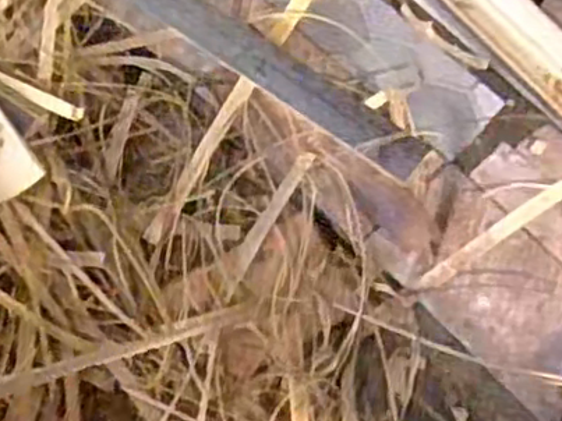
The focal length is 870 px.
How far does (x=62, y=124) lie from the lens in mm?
857

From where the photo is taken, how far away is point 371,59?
0.919m

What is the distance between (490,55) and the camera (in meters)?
0.924

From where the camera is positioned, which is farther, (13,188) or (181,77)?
(181,77)

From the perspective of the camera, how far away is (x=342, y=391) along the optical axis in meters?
0.836

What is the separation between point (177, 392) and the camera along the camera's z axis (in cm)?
78.6

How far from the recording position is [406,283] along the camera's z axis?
0.847 metres

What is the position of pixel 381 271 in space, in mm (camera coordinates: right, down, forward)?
(96, 58, 849)

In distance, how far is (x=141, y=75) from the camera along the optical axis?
915 mm

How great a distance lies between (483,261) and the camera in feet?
2.831

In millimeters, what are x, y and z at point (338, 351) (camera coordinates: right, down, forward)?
(53, 134, 839)

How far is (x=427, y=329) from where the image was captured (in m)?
0.857

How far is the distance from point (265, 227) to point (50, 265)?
8.17 inches

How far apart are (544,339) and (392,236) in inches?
6.75

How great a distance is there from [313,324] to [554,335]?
0.751 ft

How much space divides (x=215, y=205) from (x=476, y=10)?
0.354 metres

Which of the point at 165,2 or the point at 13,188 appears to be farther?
the point at 165,2

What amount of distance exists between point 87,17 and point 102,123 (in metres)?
0.117

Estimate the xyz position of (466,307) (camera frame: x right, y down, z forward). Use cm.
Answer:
(17.8, 9.2, 85.6)

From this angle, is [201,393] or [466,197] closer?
[201,393]

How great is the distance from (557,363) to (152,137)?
45.3 cm
